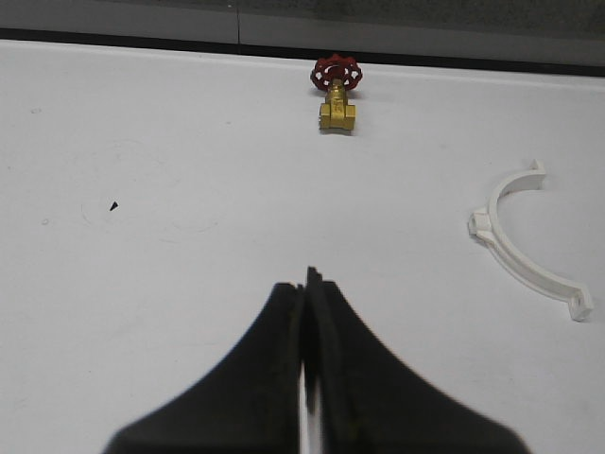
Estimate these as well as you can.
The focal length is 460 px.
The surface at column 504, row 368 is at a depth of 321 mm.
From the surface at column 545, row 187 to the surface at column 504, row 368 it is 192 mm.
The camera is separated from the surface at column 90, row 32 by 525 mm.
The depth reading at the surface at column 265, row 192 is 407 mm.
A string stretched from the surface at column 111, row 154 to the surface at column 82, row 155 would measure 24 mm.
